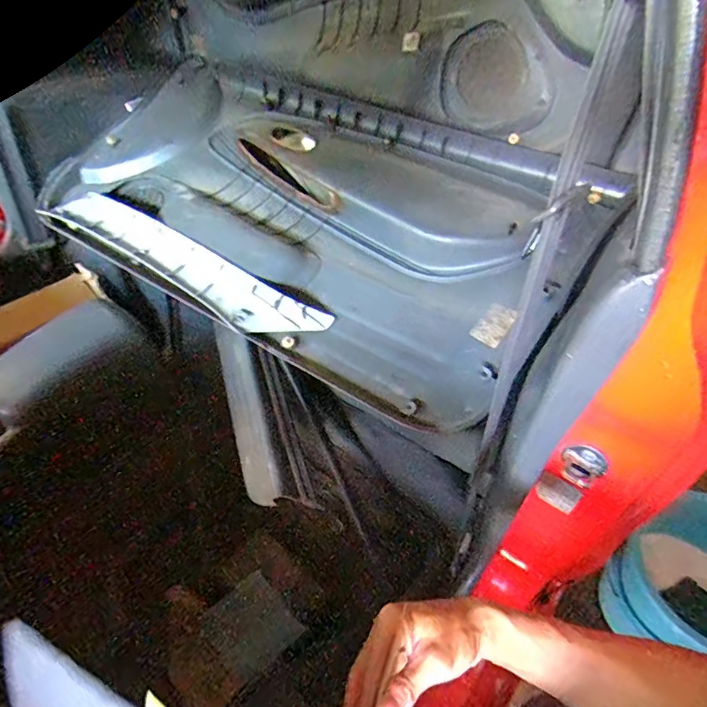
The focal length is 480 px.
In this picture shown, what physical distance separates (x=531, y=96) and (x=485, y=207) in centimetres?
24.9

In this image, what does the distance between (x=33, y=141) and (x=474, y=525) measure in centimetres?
142.0

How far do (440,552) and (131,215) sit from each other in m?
0.904

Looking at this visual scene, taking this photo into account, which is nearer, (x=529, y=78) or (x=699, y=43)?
(x=699, y=43)

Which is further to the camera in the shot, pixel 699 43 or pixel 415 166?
pixel 415 166

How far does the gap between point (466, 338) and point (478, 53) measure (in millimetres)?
609

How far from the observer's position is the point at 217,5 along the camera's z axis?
124.0cm

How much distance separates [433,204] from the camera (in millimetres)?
1019

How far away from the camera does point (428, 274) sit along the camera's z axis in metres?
0.897

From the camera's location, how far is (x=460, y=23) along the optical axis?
37.42 inches

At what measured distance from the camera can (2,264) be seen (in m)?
1.407

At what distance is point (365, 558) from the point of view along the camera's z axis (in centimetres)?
79.2

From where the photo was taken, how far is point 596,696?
35.4 cm

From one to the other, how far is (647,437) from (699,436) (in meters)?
0.053

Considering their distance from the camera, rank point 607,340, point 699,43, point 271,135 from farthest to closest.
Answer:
point 271,135 → point 607,340 → point 699,43

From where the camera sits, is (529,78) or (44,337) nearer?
(44,337)

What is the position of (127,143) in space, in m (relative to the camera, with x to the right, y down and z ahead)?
(-0.566, -0.524, 1.196)

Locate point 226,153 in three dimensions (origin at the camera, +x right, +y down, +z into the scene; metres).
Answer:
(-0.299, -0.471, 1.128)

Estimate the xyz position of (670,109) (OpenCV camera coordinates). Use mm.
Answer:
(196, -152, 297)

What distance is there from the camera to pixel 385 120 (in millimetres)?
1007

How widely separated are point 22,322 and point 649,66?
134.3cm

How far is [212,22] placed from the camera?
1.268 m

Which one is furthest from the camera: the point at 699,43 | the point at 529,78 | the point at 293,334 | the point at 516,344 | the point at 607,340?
the point at 529,78
